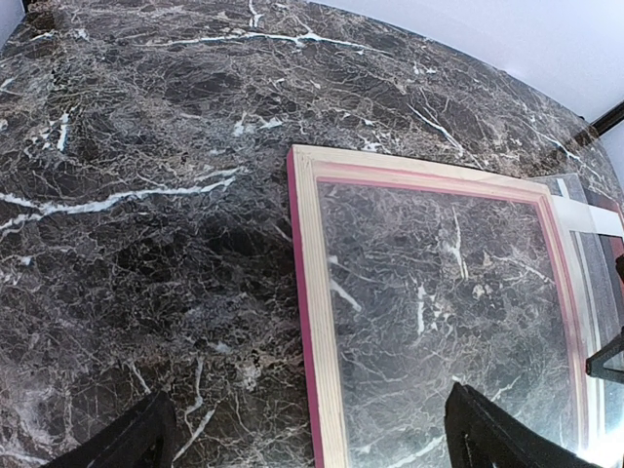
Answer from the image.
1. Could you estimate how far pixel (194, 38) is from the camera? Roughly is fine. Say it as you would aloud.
Twenty-eight centimetres.
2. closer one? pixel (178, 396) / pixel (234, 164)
Pixel (178, 396).
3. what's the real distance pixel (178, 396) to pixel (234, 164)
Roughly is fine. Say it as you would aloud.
Seventeen centimetres.
